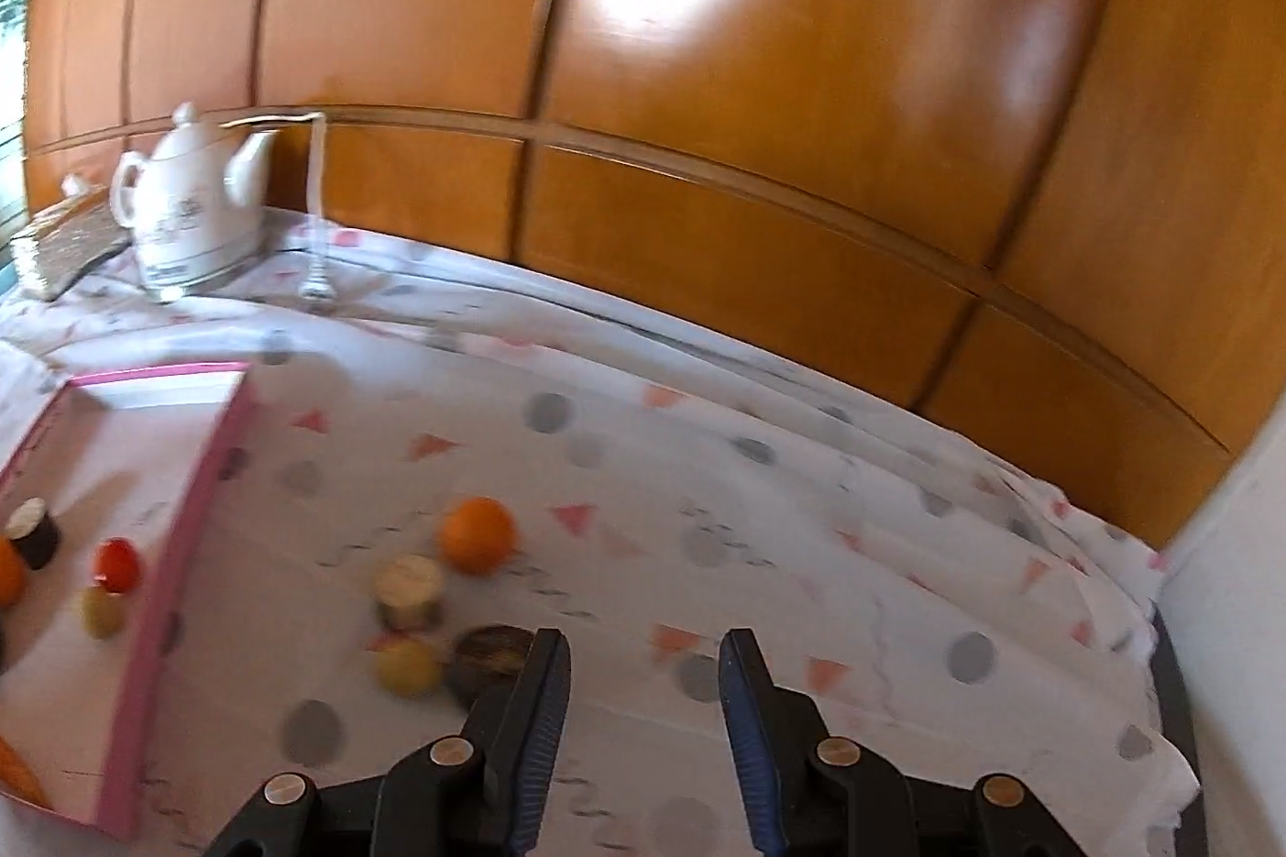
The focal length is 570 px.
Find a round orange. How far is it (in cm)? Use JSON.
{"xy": [479, 534], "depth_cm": 26.1}
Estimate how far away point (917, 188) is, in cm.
33.6
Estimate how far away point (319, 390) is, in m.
0.336
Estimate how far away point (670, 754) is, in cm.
23.3
